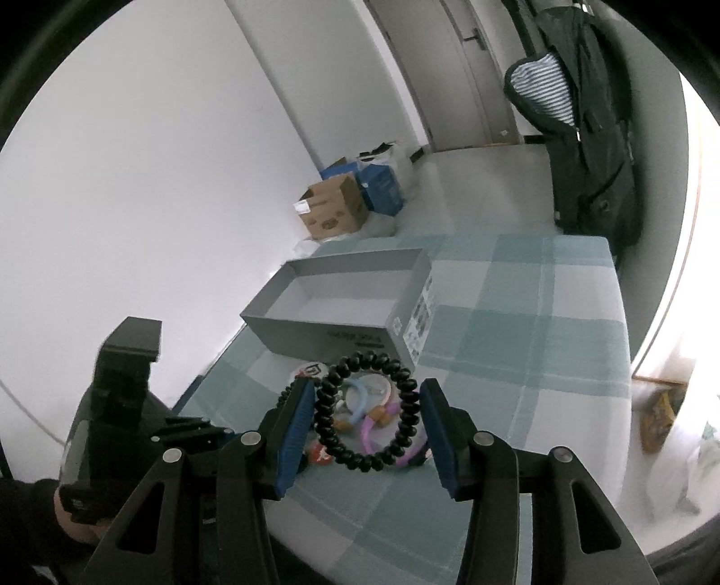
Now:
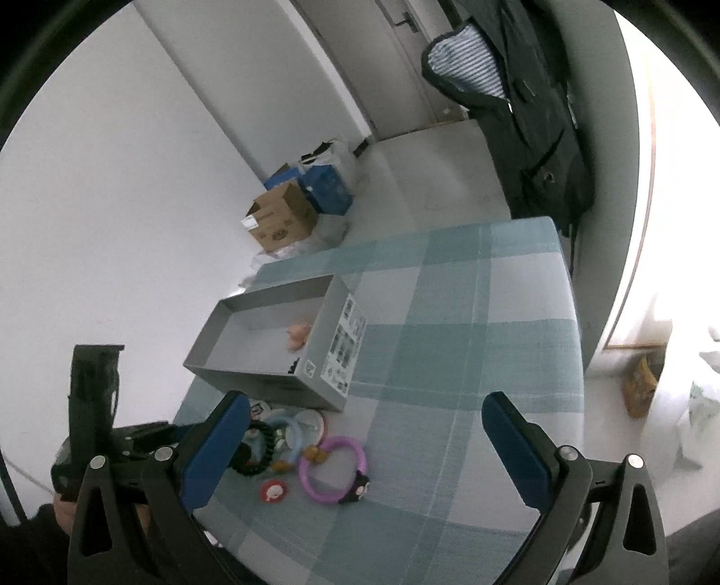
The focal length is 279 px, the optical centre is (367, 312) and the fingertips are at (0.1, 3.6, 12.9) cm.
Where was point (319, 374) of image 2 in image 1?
[402, 334]
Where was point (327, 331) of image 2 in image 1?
[412, 297]
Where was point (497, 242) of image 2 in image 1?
[559, 252]
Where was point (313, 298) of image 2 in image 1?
[387, 271]
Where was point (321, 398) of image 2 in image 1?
[397, 360]
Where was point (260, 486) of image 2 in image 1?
[309, 446]
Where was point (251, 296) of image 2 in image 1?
[322, 261]
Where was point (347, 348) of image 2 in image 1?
[424, 320]
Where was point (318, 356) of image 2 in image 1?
[404, 316]
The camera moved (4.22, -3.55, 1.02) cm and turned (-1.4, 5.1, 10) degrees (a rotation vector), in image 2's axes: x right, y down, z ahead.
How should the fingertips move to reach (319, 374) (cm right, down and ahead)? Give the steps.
Match in image 1: (402, 334)
Lens distortion: small
With the camera's turn undone = (402, 334) rotated by (1.4, -5.1, -10) degrees = (380, 323)
Disparity in x = 380 - 319 = 61 px
Pixels from centre = 380 - 367 = 13 px
Depth = (focal length * move right - pixels from centre * move ahead) / disparity = (279 * 4.22 - 13 * 1.02) / 61 = (1177.38 - 13.26) / 61 = 1164.12 / 61 = 19.1 cm
Right of the camera ≈ -3.4 cm
Down from the camera ≈ 4.4 cm
From the fingertips = (right, down, depth) - fingertips = (-3.4, 4.4, 19.1) - (0.1, 3.6, 12.9) = (-3.5, 0.8, 6.2) cm
Between the fingers? no
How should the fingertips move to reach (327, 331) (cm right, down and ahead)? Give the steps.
Match in image 1: (412, 297)
Lens distortion: small
With the camera's turn undone = (412, 297) rotated by (1.4, -5.1, -10) degrees = (383, 285)
Disparity in x = 383 - 327 = 56 px
Pixels from centre = 383 - 367 = 16 px
Depth = (focal length * move right - pixels from centre * move ahead) / disparity = (279 * 4.22 - 16 * 1.02) / 56 = (1177.38 - 16.32) / 56 = 1161.06 / 56 = 20.7 cm
Right of the camera = (x - centre x) * depth / focal length = (327 - 367) * 20.7 / 279 = -3.0 cm
Down from the camera = (y - centre y) * depth / focal length = (331 - 312) * 20.7 / 279 = 1.4 cm
From the fingertips = (right, down, depth) - fingertips = (-3.0, 1.4, 20.7) - (0.1, 3.6, 12.9) = (-3.1, -2.2, 7.8) cm
Between the fingers? no
